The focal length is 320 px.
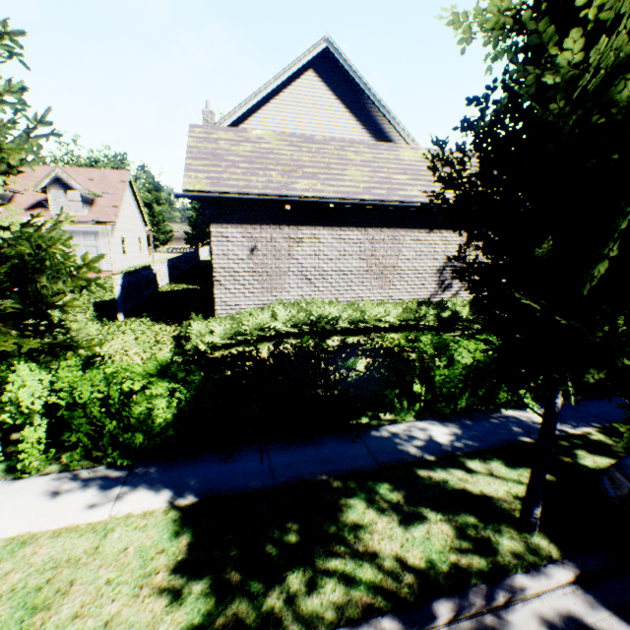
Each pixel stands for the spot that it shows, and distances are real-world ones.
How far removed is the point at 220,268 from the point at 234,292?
763 mm

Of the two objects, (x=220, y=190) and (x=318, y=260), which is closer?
(x=220, y=190)

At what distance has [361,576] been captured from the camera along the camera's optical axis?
3.53m

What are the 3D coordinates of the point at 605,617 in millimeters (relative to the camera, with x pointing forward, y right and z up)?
(3273, 3023, -3146)

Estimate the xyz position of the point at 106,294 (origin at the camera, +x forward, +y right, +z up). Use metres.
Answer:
(15.05, -9.95, 0.96)

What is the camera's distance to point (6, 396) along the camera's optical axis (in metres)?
4.38

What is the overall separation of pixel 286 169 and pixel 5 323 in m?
7.54

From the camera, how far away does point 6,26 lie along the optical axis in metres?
6.36

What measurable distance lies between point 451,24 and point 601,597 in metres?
5.74

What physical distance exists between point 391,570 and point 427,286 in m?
8.26

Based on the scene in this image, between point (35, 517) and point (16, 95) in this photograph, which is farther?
point (16, 95)

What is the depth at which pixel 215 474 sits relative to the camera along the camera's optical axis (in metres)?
5.04

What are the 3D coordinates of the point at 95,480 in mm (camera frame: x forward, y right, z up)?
(4887, -3398, -2573)

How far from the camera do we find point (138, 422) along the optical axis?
16.4 feet

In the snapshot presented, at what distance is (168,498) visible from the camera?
180 inches

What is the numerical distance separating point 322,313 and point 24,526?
6.72m

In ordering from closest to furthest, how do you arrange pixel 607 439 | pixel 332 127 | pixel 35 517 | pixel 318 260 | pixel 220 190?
pixel 35 517
pixel 607 439
pixel 220 190
pixel 318 260
pixel 332 127

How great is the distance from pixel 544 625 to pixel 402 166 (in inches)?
435

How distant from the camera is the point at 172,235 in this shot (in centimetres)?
5856

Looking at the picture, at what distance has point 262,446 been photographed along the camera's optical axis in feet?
18.9

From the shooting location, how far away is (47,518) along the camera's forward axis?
422 centimetres

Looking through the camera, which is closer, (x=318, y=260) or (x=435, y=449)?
(x=435, y=449)

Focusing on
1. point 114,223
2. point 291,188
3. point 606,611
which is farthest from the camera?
point 114,223
